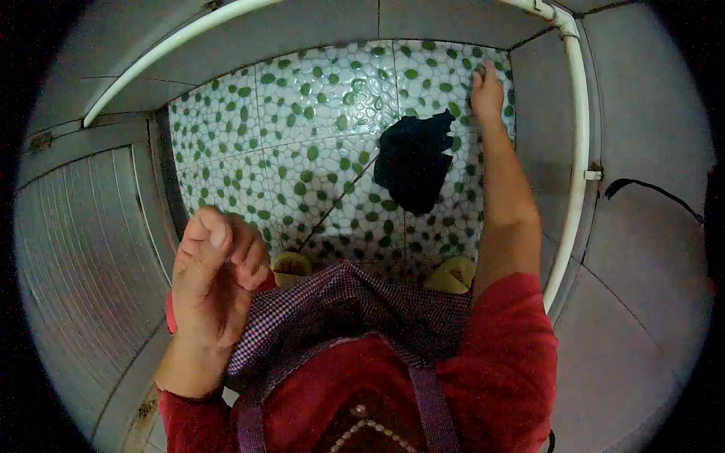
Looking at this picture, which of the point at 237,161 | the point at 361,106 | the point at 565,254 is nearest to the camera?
the point at 565,254

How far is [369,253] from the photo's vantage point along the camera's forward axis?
1.844ft

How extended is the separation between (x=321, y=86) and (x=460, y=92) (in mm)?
296

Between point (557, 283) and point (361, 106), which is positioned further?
point (361, 106)

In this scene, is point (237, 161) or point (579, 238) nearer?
point (579, 238)

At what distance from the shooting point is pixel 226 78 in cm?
41.1

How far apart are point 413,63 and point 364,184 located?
0.29 metres

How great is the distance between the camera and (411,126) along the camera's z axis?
17.65 inches

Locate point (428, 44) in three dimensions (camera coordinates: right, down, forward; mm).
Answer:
(130, -381, 379)

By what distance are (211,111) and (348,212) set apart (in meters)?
0.44

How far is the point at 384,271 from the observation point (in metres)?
0.57

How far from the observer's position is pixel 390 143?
1.523ft

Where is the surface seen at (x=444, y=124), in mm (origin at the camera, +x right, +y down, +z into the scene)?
(161, -206, 442)

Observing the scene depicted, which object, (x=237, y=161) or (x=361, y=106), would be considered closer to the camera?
(x=361, y=106)

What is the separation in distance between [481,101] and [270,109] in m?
0.44

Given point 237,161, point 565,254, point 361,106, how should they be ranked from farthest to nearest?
point 237,161 → point 361,106 → point 565,254

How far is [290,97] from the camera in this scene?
1.416ft

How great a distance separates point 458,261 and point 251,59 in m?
0.72

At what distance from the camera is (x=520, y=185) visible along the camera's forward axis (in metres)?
0.28

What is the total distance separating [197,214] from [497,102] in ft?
1.56

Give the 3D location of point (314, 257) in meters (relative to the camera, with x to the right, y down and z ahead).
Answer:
(-0.138, 0.089, 0.578)

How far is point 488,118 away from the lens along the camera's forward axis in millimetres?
339

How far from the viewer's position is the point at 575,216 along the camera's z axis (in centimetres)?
22.5
